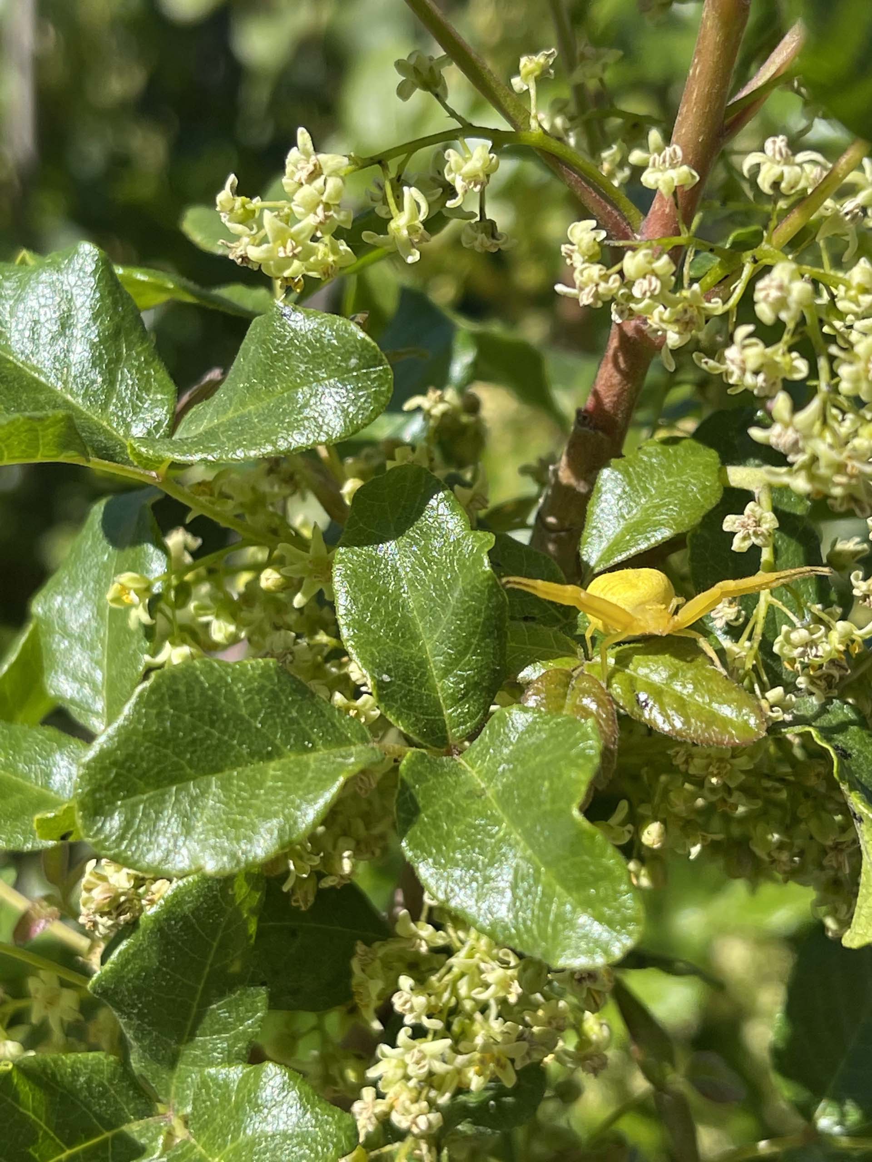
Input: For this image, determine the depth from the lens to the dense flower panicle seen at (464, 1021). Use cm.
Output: 17.8 cm
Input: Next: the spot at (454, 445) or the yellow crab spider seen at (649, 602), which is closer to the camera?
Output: The yellow crab spider seen at (649, 602)
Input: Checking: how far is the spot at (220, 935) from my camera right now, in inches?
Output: 6.8 in
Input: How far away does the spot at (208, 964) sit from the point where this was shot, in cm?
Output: 17.4 cm
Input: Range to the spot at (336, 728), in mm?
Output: 163 mm
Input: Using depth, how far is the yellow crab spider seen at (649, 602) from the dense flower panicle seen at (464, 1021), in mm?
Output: 42 mm
